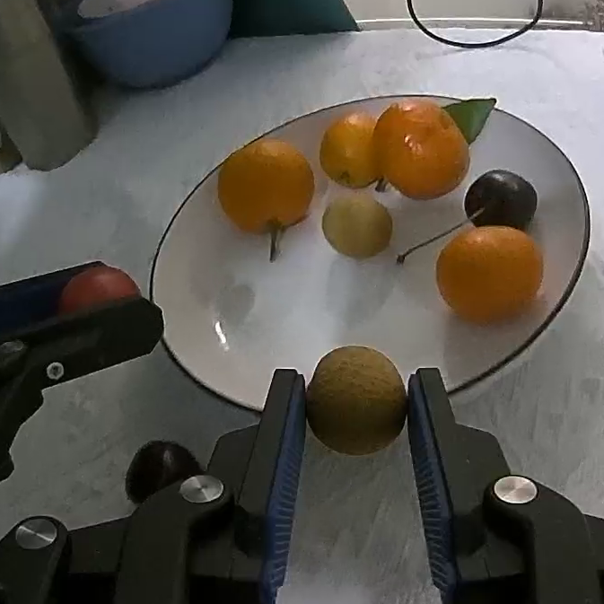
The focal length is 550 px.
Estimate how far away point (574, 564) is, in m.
0.060
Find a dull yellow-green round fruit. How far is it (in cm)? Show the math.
Position in the image: (356, 400)
Endpoints: (356, 345), (356, 456)
Size in the image = 456 − 345 = 111 px
Physical size ≈ 2.5 cm
Distance from the camera = focal length × physical size ÷ size in the image = 550 × 2.5 ÷ 111 = 12.4 cm
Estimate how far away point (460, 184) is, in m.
0.248
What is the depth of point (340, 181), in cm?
26.1
